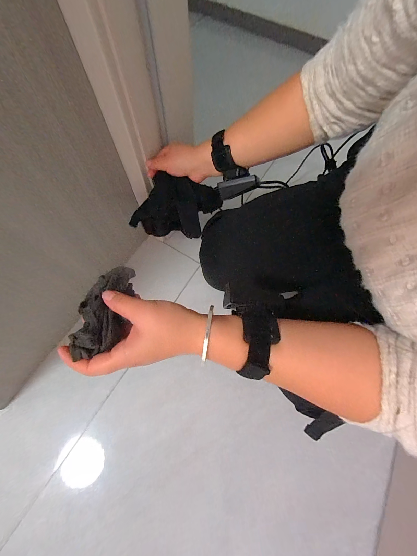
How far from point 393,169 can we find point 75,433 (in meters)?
0.743

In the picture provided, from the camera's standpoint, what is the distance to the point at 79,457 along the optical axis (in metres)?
0.533

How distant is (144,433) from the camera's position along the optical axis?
53.4 centimetres

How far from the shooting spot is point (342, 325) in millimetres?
244

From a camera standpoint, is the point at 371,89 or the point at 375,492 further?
the point at 375,492

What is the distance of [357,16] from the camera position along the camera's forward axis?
19.4 centimetres

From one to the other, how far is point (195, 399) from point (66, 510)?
35.1cm

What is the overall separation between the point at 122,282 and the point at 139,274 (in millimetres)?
427

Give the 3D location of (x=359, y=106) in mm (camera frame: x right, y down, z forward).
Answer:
(155, -176, 237)

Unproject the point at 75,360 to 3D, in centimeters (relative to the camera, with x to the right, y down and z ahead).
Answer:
(-12.4, 7.7, 21.7)

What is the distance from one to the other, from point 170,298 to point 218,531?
0.534 m

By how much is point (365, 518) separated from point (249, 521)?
0.246m

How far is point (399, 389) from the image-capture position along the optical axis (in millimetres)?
187

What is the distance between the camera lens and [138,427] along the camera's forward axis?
0.534 metres

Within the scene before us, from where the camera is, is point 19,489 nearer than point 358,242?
No

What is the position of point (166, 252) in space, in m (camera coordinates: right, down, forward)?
(-0.127, -0.077, 0.707)

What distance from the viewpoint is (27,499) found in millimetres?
506

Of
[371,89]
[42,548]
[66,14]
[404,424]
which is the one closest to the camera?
[404,424]

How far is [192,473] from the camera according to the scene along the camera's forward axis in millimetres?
527

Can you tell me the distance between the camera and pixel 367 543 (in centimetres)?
48.4

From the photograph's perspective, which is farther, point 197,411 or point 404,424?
point 197,411

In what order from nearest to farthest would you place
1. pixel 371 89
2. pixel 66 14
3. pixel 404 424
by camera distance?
pixel 404 424 → pixel 371 89 → pixel 66 14

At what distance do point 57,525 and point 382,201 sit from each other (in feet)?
2.655
